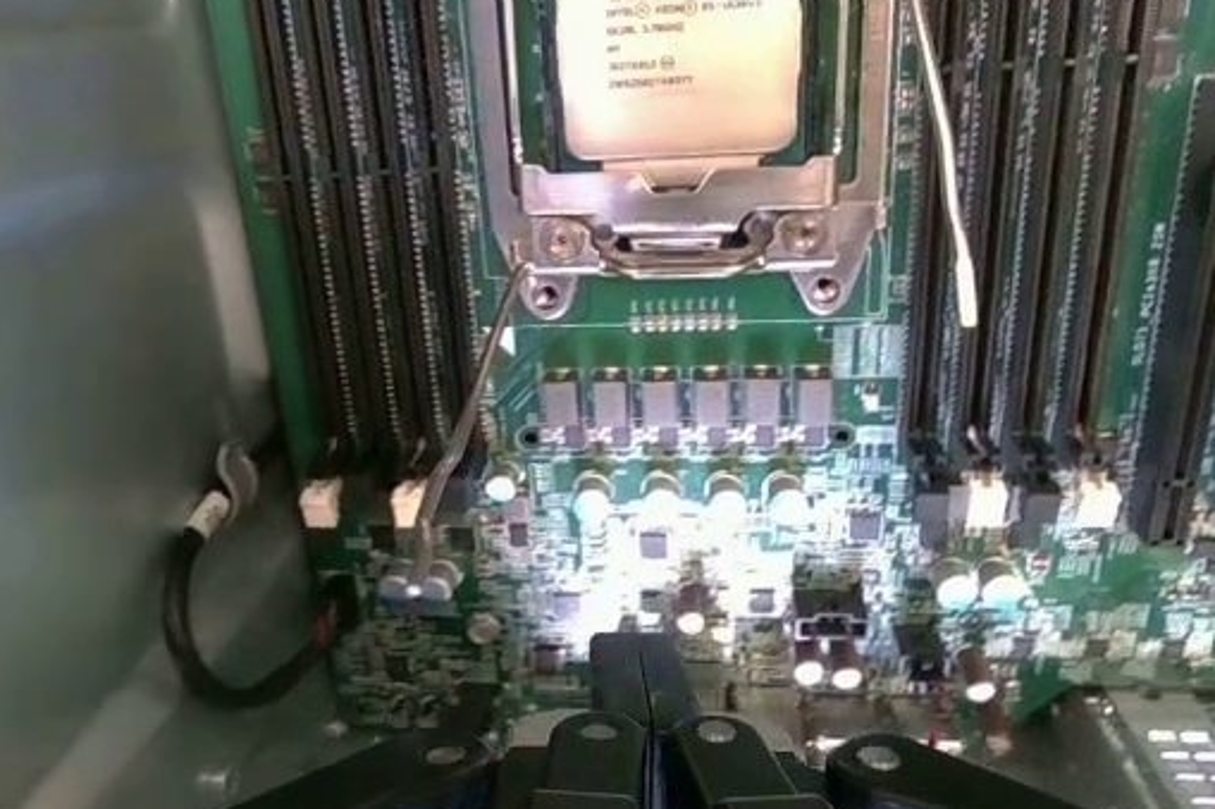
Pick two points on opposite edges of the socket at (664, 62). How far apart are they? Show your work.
True span ≈ 7.8 cm
Endpoints: (470, 66), (894, 59)
Span in the image = √((894 - 470)² + (66 - 59)²) = 424 px
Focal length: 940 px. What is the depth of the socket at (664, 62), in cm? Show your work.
Depth = focal length · true span / span in the image = 940 · 7.8 / 424 = 17.3 cm
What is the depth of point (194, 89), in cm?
18.2
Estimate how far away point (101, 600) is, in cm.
16.1
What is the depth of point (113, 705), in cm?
16.3
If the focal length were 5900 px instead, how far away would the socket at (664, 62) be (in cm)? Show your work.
Depth = focal length · true span / span in the image = 5900 · 7.8 / 424 = 108.5 cm
